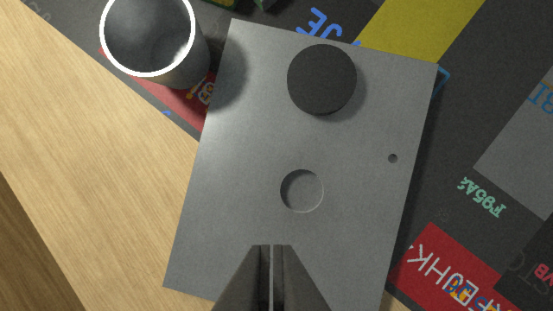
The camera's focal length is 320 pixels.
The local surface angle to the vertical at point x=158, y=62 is 90°.
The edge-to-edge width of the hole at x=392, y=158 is 0.006 meters.
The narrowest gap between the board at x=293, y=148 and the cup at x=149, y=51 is 0.009 meters.
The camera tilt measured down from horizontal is 86°.
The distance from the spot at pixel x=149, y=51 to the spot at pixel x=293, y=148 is 0.126 meters.
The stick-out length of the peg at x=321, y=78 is 0.012 meters.
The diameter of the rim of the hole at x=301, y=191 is 0.030 meters.
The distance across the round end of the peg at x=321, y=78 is 0.045 meters.
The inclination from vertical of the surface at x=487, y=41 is 90°.
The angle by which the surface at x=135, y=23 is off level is 83°.
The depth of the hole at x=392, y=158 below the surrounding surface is 0.007 meters.
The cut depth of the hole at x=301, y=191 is 0.008 meters.
